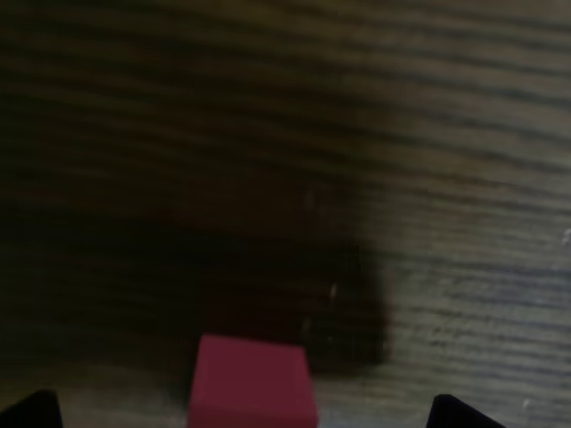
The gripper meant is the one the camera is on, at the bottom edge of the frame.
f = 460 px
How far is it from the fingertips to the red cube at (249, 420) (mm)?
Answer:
8
